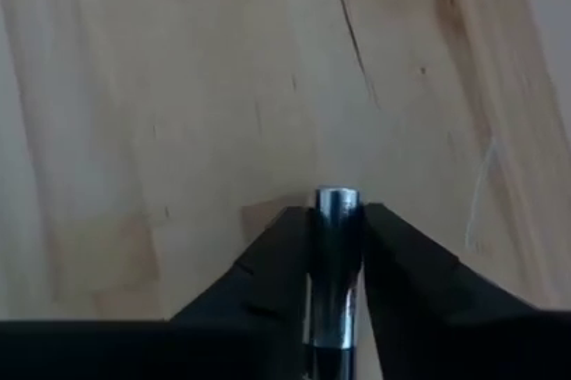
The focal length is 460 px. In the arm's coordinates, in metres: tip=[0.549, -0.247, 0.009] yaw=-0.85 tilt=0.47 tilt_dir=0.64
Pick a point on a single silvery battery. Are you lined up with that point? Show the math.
Single silvery battery: pixel (334, 259)
Spot straight below the gripper: (322, 225)
Error right in the picture ~ 0.002 m
Error up in the picture ~ -0.007 m
Picture right, in the arm's axes = (cos(yaw), sin(yaw)) = (cos(-0.85), sin(-0.85)) = (0.660, -0.751)
Picture up, in the arm's axes = (-sin(yaw), cos(yaw)) = (0.751, 0.660)
Move = error right * picture right + error up * picture up = 0.002 * (0.660, -0.751) + (-0.007) * (0.751, 0.660) = (-0.004, -0.006) m
Target = tip + move = (0.549, -0.247) + (-0.004, -0.006) = (0.545, -0.253) m
Distance to move = sqrt((-0.004)**2 + (-0.006)**2) = 0.007 m
Lined up (within 0.02 m)? 0.007 < 0.02, so yes
